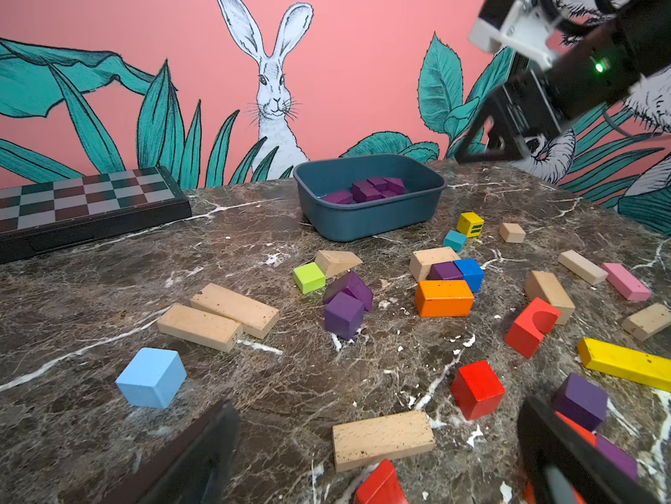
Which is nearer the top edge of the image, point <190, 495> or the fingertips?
The fingertips are closer to the top edge than point <190, 495>.
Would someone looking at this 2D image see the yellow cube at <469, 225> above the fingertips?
Yes.
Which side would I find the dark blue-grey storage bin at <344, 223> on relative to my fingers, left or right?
Should be left.
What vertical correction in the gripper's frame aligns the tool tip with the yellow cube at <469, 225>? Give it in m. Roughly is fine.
It's 0.09 m down in the gripper's frame.
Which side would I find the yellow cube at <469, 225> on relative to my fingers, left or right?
Should be right.
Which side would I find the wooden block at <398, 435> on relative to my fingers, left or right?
Should be right.
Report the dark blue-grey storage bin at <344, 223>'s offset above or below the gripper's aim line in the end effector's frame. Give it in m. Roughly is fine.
Move 0.07 m down.
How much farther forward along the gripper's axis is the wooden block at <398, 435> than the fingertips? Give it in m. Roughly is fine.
I'd say 0.07 m.
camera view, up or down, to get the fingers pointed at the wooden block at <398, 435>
Down in the wrist-cam view.
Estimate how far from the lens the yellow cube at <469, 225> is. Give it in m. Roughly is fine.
0.46 m.
